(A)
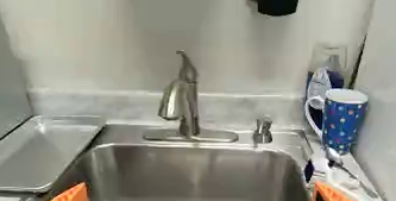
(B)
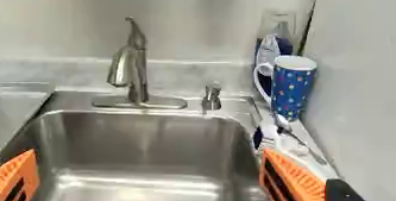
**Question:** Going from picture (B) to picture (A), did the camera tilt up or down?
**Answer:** Up

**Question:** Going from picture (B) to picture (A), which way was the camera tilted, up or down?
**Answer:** Up

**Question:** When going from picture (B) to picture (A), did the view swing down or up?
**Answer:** Up

